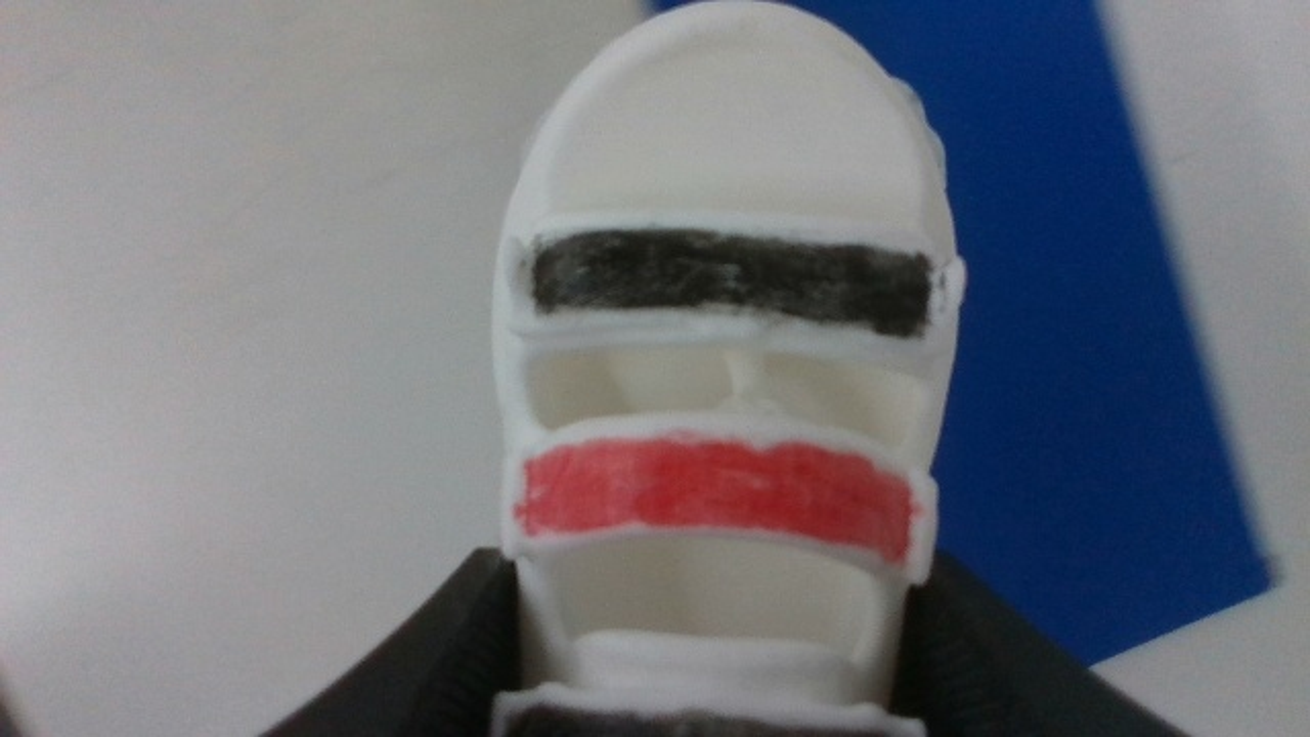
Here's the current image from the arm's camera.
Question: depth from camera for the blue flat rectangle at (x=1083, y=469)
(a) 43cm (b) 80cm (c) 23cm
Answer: c

